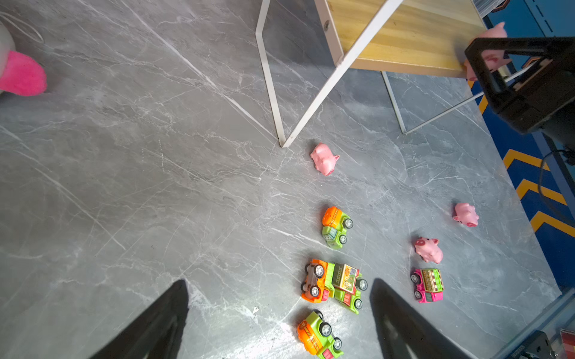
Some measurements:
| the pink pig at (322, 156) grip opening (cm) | 4.0 |
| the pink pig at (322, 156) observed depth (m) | 0.303 |
